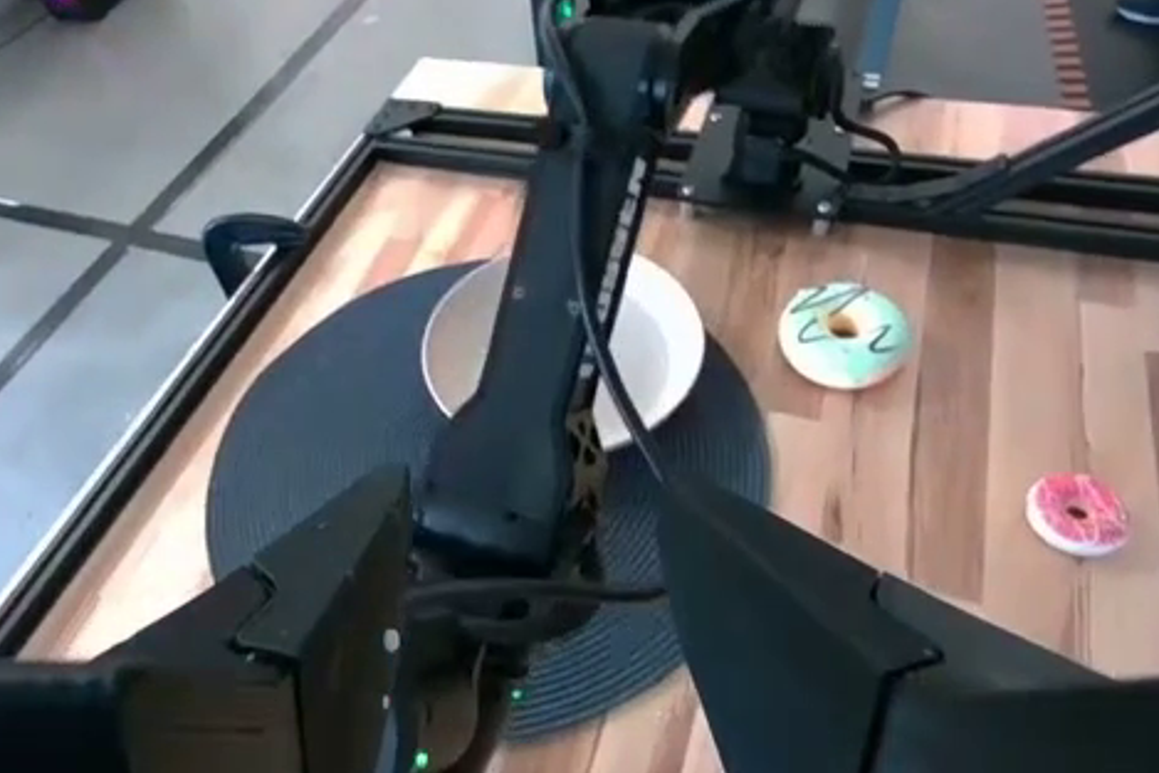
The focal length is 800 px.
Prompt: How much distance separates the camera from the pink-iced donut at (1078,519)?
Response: 17.9 inches

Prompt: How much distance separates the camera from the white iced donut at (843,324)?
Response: 21.8 inches

